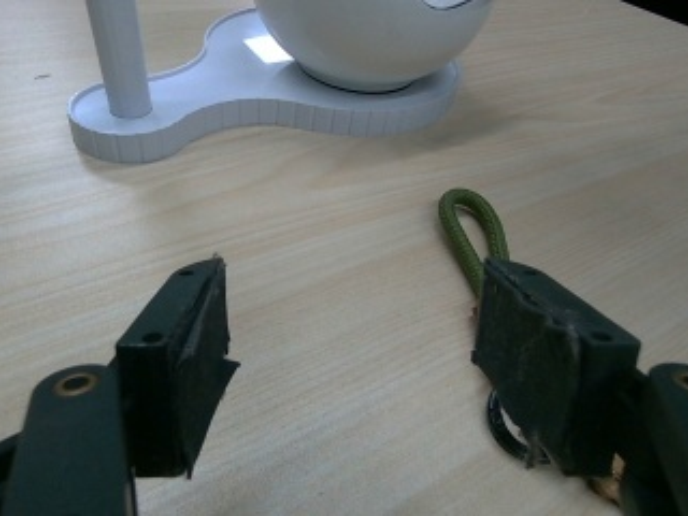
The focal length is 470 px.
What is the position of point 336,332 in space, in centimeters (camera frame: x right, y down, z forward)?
(-0.3, 2.6, 16.3)

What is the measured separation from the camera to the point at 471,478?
13.5 centimetres

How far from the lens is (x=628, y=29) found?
1.598ft

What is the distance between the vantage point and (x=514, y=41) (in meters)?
0.411

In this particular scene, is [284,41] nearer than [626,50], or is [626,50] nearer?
[284,41]

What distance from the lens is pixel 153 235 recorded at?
0.182 m

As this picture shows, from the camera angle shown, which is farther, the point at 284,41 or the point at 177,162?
the point at 284,41

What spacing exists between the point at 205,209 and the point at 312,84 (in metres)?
0.111

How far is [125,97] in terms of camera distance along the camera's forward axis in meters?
0.210

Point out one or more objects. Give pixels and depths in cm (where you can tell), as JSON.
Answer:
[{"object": "dark ring", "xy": [504, 422]}, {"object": "upright white post", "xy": [119, 54], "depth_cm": 19.7}]

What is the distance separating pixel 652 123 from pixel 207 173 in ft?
0.993

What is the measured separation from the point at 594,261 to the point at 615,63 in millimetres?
281

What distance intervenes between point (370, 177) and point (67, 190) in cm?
13.8

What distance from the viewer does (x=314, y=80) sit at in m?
0.269

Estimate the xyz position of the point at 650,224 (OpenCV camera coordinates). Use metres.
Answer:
(0.153, -0.017, 0.242)

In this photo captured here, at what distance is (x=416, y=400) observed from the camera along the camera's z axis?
150 millimetres

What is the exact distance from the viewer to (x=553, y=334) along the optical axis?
7.6cm

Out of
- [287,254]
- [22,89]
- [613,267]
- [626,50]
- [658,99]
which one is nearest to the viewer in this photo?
[287,254]
